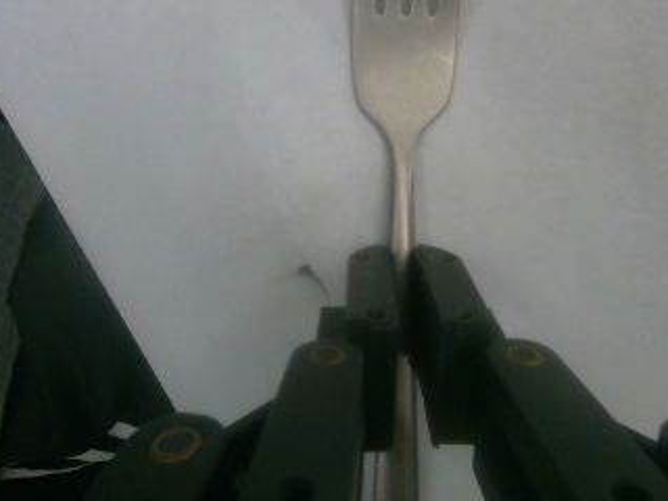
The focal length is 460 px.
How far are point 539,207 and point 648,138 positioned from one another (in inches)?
1.20

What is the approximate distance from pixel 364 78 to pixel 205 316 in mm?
69

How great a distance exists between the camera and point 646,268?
107 mm

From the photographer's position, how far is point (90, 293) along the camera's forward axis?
183mm

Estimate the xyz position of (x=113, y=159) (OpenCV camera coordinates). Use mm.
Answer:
(-53, -22, 113)

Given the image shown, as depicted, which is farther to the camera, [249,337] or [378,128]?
[249,337]

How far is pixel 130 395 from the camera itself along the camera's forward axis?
7.85 inches

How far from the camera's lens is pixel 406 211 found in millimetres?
94

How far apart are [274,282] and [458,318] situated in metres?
0.06

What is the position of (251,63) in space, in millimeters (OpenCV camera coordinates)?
(-19, -44, 108)

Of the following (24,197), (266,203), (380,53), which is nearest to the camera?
(380,53)

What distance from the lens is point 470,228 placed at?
10.9 centimetres

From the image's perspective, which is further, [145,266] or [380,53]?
[145,266]

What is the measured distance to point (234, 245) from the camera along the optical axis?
11.4 centimetres

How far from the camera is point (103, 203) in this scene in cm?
11.5

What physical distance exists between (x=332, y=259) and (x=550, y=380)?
0.206ft

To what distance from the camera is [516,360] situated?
6.4 centimetres

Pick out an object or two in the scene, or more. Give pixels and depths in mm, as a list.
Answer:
- silver fork (401, 63): 89 mm
